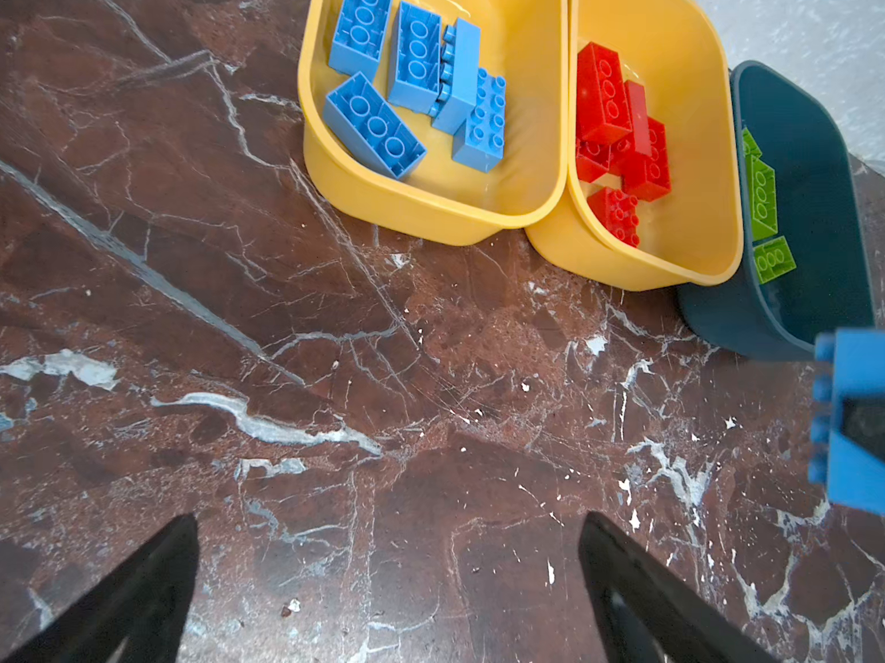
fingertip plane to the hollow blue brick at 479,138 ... 23cm.
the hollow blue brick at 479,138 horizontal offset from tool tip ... Right 7cm.
